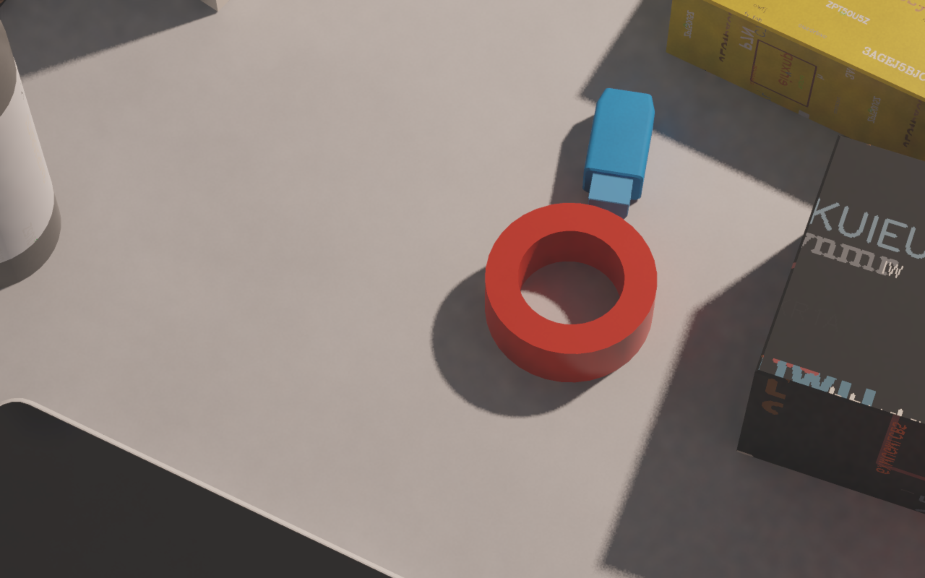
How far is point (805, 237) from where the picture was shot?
678mm

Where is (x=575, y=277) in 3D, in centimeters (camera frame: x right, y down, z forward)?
(3.5, -0.4, 73.4)

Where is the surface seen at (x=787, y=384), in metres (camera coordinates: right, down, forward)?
(0.090, 0.026, 0.658)

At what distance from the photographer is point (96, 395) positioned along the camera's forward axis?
0.715m

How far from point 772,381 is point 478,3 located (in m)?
0.190

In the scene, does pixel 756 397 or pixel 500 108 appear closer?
pixel 756 397

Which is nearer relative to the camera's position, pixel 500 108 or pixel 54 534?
pixel 54 534

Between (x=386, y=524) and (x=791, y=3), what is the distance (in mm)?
205

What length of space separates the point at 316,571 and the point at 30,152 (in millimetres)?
148

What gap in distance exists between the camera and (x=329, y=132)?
2.492 ft

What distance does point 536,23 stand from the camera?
77.9cm

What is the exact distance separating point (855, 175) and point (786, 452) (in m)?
0.083

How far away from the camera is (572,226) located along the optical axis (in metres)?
0.721

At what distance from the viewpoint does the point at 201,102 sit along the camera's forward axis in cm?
76.5

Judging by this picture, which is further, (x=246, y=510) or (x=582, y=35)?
(x=582, y=35)

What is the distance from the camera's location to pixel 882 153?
27.23 inches

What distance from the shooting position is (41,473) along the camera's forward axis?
0.694 m

